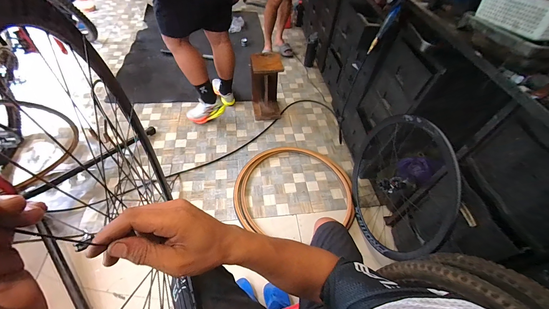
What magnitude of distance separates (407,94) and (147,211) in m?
1.21

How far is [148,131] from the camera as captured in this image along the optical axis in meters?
1.55

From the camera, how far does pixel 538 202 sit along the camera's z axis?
1.958 ft

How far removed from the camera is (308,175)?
4.729ft

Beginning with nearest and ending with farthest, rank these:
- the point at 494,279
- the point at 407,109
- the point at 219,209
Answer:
the point at 494,279 < the point at 407,109 < the point at 219,209

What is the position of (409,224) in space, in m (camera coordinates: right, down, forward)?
(0.583, 0.300, 1.036)

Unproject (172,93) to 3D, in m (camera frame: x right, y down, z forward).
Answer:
(-0.770, -0.464, 1.825)

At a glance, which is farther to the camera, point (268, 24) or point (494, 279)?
point (268, 24)

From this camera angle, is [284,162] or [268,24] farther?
[268,24]

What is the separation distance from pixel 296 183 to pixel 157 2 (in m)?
1.16

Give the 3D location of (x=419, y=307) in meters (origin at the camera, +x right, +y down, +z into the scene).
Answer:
(0.152, 0.161, 0.253)

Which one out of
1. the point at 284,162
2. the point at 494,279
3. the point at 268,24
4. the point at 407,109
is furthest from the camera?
the point at 268,24

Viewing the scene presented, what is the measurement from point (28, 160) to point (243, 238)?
190.1cm

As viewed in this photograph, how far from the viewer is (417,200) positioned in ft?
3.05

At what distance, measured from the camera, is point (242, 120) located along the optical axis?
1719 millimetres

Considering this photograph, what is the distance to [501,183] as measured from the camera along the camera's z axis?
2.224 feet

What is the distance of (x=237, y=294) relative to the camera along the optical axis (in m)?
0.62

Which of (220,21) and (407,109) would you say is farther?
(220,21)

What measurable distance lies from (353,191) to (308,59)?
4.523 ft

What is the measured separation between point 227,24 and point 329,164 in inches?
40.54

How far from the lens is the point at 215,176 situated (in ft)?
4.60

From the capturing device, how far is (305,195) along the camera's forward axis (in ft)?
4.45

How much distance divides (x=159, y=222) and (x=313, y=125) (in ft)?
5.19
